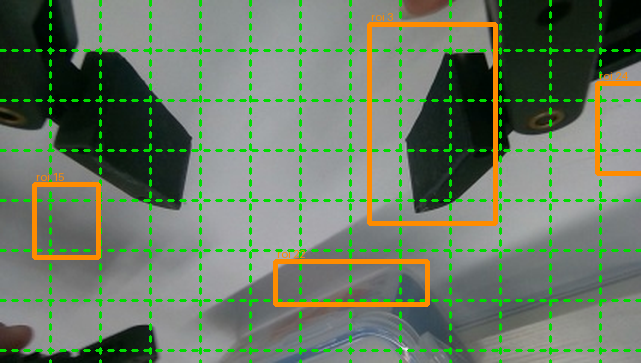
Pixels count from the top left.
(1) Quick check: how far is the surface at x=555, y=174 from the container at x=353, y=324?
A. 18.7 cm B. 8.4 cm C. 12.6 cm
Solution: C.
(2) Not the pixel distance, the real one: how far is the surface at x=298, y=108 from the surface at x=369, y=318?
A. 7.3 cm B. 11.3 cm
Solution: B.
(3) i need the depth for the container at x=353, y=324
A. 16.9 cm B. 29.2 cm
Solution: A.
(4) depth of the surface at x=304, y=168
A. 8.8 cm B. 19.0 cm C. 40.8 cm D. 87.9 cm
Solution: B.
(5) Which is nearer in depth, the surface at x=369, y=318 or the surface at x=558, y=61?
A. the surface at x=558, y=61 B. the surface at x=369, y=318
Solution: A.
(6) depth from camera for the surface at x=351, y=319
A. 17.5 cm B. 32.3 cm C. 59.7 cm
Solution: A.
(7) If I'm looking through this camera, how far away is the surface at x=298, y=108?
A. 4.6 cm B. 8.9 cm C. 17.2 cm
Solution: C.
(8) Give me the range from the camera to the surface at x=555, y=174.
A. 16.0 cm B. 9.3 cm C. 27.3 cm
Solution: A.
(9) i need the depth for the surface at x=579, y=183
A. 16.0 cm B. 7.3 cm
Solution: A.
